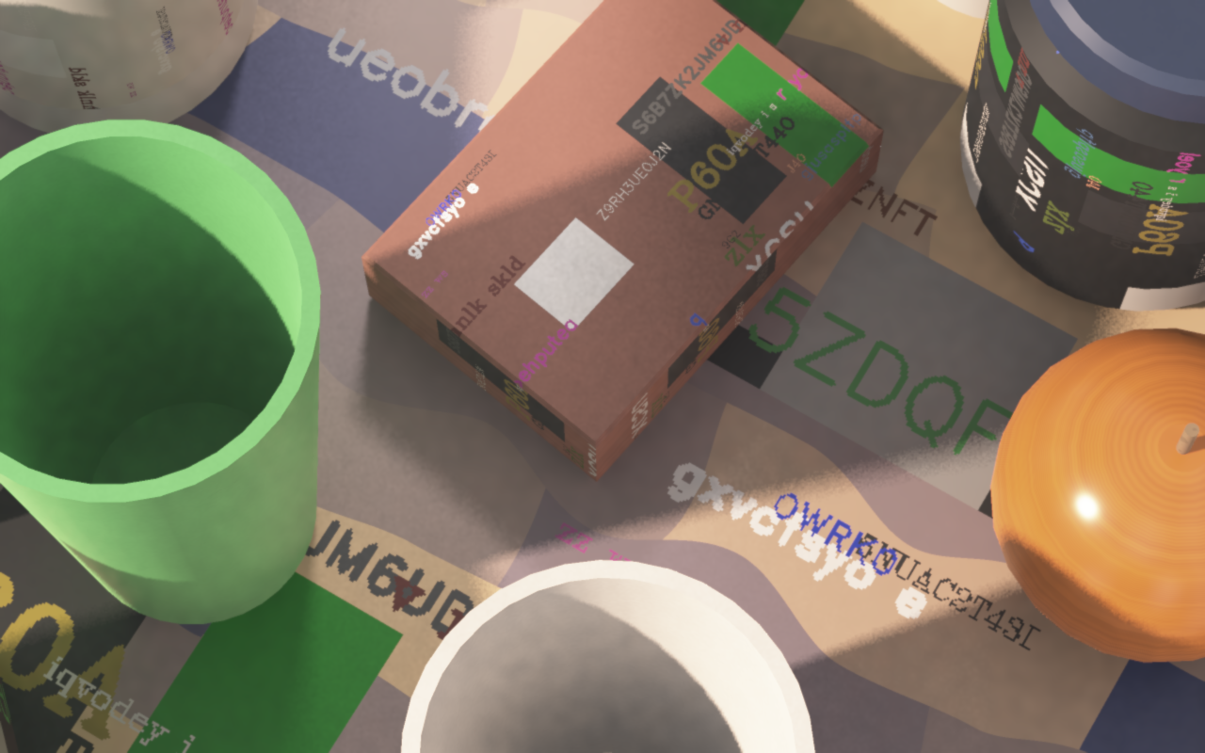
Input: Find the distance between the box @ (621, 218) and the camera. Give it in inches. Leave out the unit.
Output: 25.9
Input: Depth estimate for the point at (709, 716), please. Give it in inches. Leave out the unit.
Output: 23.8
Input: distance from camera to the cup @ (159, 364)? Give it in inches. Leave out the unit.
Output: 25.6
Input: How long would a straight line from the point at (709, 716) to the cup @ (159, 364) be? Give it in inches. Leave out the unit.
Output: 5.0
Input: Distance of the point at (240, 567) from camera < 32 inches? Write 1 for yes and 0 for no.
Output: 1
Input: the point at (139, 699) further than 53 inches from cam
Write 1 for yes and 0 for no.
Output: 0
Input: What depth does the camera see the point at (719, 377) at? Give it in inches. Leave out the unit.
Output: 26.5
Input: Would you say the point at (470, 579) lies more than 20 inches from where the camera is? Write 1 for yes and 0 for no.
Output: 1
